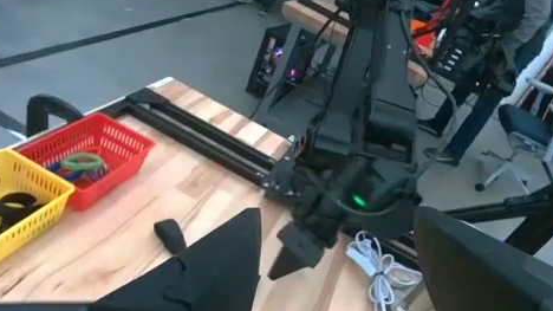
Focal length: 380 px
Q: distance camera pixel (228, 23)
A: Approximately 369.9 cm
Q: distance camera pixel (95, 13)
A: Approximately 287.4 cm
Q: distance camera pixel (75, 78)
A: Approximately 213.4 cm
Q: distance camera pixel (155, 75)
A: Approximately 245.4 cm
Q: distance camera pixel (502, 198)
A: Approximately 283.0 cm
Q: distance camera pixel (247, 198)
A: Approximately 69.1 cm
